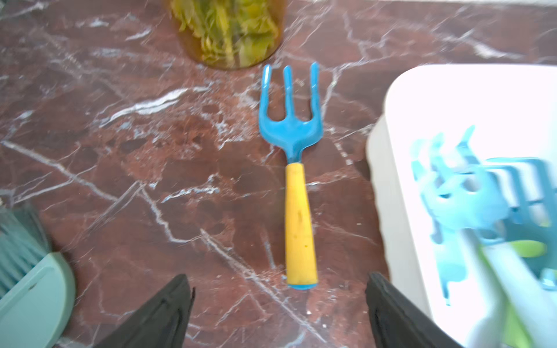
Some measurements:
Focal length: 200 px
- Were the plant jar moved across to the gripper's other side, would it appear left of the gripper in the image?
- no
- Which border of the image, right or left, is farther from the tools?
- left
- If the arms must not cross, with one working from the image's left and the other from its right, which object goes to the right arm, the tools or the plant jar?
- the tools
